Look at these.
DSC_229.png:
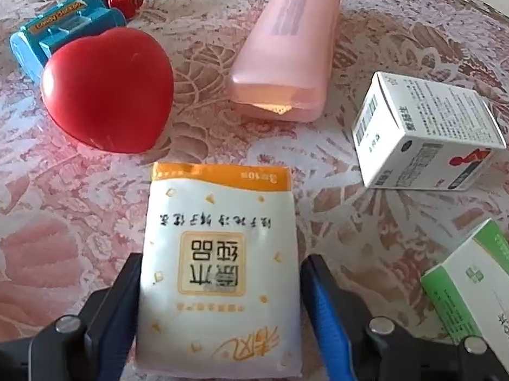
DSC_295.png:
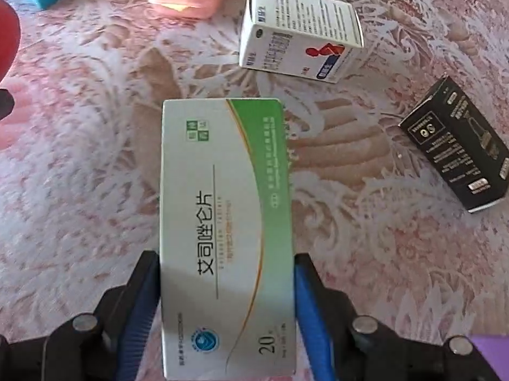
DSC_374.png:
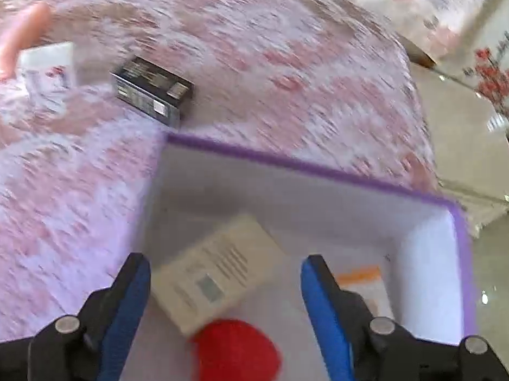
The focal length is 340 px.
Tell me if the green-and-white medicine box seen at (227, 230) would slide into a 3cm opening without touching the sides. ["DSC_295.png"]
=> No.
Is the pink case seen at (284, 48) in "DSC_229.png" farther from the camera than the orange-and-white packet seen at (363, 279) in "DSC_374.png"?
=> No.
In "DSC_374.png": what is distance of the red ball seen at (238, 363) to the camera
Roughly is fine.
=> Approx. 20cm.
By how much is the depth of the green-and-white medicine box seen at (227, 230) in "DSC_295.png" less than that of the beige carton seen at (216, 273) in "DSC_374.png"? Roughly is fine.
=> 11cm.
